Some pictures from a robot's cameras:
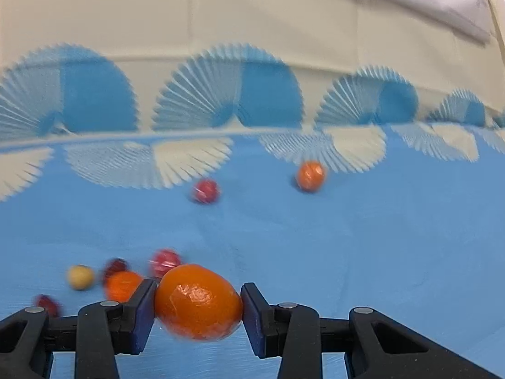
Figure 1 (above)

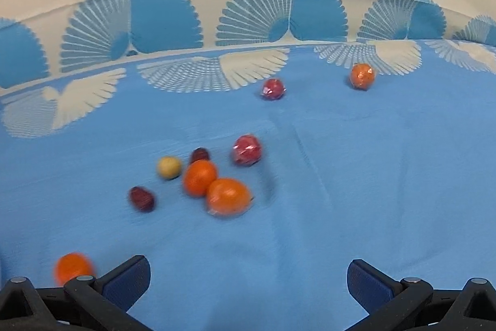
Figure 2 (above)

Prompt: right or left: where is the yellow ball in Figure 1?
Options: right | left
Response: left

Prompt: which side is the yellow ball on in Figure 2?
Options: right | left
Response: left

